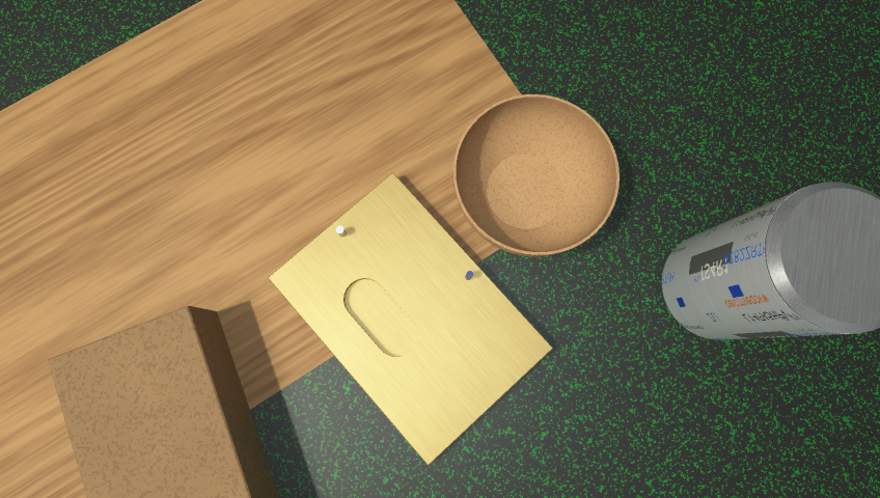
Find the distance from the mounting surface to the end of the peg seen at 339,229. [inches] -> 0.5
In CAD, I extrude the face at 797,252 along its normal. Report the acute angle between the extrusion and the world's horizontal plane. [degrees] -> 90
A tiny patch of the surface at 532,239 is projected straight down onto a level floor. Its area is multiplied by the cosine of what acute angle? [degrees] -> 43
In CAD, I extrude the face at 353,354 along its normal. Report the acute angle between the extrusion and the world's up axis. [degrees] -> 0
